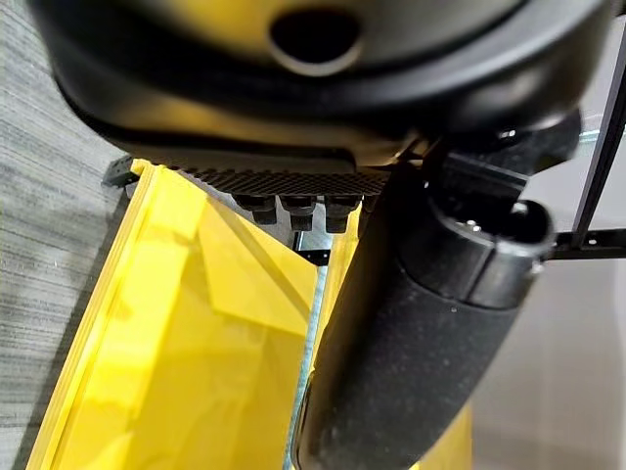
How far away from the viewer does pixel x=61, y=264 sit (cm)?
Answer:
50.2
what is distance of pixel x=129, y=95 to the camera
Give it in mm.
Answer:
46
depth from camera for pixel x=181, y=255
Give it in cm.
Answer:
45.3
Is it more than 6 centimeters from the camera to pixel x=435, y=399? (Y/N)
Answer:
Y.
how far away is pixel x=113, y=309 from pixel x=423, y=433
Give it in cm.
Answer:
43.5
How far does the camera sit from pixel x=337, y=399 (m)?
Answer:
0.089
